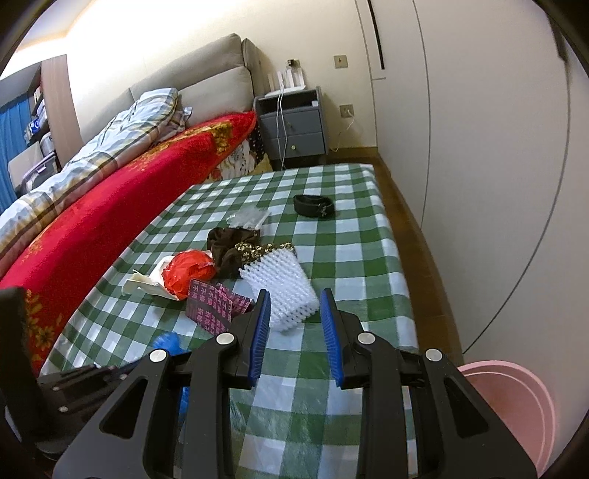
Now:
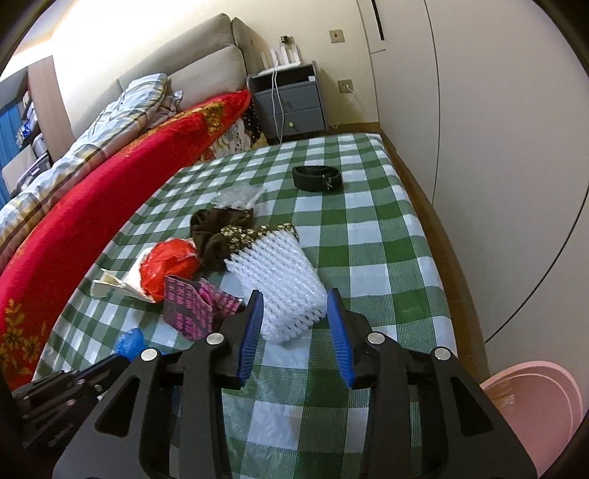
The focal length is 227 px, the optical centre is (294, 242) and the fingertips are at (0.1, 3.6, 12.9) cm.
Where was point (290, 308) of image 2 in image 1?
[289, 304]
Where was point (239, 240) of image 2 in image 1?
[249, 254]
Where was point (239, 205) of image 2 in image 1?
[249, 226]
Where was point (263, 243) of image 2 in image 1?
[269, 257]
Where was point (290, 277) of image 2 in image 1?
[290, 283]
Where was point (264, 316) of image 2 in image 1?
[271, 310]
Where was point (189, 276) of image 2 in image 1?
[207, 281]
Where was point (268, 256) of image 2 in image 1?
[273, 267]
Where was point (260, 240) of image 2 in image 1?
[267, 255]
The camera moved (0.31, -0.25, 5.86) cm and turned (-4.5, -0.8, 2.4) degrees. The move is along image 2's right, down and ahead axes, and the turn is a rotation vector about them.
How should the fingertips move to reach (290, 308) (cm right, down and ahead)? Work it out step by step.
Same point in image 1: (289, 304)
Lens distortion: small
With the camera's turn undone = (289, 304) rotated by (4.5, 0.8, -2.4) degrees = (294, 285)
Disparity in y = 285 − 308 = -23 px
Pixels from centre = 285 − 242 = 43 px
Depth = (focal length × move down − pixels from centre × move ahead) ÷ disparity = (227 × (-0.25) − 43 × 5.86) ÷ (-23) = (-56.75 − 251.98) ÷ (-23) = -308.73 ÷ (-23) = 13.4 cm
Right of the camera = (x − centre x) × depth ÷ focal length = (290 − 294) × 13.4 ÷ 227 = -0.2 cm
Down from the camera = (y − centre y) × depth ÷ focal length = (308 − 242) × 13.4 ÷ 227 = 3.9 cm
From the fingertips = (right, down, depth) − fingertips = (-0.2, 3.9, 13.4) − (0.1, 3.6, 12.9) = (-0.3, 0.3, 0.5) cm
Between the fingers? yes
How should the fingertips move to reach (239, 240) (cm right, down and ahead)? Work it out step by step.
Same point in image 1: (249, 254)
Lens distortion: small
With the camera's turn undone = (249, 254) rotated by (4.5, 0.8, -2.4) degrees = (253, 238)
Disparity in x = 253 − 239 = 14 px
Pixels from centre = 253 − 294 = -41 px
Depth = (focal length × move right − pixels from centre × move ahead) ÷ disparity = (227 × 0.31 − (-41) × 5.86) ÷ 14 = (70.37 − (-240.26)) ÷ 14 = 310.63 ÷ 14 = 22.2 cm
Right of the camera = (x − centre x) × depth ÷ focal length = (239 − 294) × 22.2 ÷ 227 = -5.4 cm
Down from the camera = (y − centre y) × depth ÷ focal length = (240 − 242) × 22.2 ÷ 227 = -0.2 cm
From the fingertips = (right, down, depth) − fingertips = (-5.4, -0.2, 22.2) − (0.1, 3.6, 12.9) = (-5.5, -3.8, 9.3) cm
Between the fingers? no
